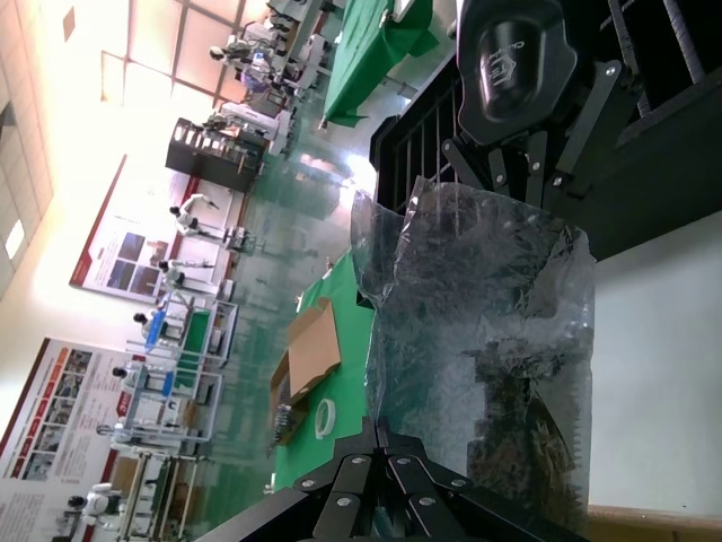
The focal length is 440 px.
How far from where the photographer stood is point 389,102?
2.60 m

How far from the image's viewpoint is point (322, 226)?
412.9 centimetres

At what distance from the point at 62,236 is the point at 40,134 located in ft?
5.37

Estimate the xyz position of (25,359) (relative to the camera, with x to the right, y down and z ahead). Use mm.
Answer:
(-4749, 1295, 6249)

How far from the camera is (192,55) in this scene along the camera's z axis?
7353 millimetres

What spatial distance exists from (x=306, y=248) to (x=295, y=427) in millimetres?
3226

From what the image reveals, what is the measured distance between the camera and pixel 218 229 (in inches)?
305.41

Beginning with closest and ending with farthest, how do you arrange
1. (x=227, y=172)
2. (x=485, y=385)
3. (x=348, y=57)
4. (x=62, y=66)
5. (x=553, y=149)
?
(x=485, y=385)
(x=553, y=149)
(x=348, y=57)
(x=62, y=66)
(x=227, y=172)

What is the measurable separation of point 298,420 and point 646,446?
960mm

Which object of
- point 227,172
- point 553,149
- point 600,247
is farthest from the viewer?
point 227,172

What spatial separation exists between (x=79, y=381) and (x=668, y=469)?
7.59 m

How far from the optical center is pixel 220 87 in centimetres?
786.2

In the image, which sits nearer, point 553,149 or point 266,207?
point 553,149

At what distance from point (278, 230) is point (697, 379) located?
550.4 cm

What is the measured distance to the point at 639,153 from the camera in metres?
0.34

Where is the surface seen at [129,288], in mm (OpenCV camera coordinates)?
(-3734, 320, 7186)

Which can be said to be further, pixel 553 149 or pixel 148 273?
pixel 148 273

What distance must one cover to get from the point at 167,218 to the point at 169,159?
107.8 cm

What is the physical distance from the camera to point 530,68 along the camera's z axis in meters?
0.26

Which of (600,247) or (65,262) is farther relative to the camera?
(65,262)

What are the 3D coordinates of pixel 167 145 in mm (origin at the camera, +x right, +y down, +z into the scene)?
(-3525, -2289, 8152)

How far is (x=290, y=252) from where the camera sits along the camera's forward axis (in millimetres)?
4875

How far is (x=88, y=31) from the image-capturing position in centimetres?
680.2
